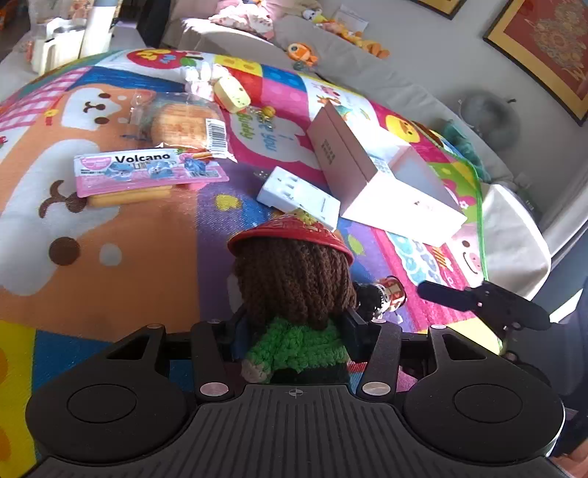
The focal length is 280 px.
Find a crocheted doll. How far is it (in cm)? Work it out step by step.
Location: (290, 263)
Endpoints: (244, 303), (354, 292)
Size in pixels = sqrt((354 - 244)**2 + (303 - 292)**2) = 111 px
Physical size ~ 5.4 cm
Depth = focal length * physical size / size in pixels = 280 * 5.4 / 111 = 13.6 cm
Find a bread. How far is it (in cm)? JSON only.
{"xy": [178, 125], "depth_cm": 21.4}
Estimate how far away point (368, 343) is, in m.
0.098
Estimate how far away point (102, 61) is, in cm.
28.6
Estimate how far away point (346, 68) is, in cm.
129.3
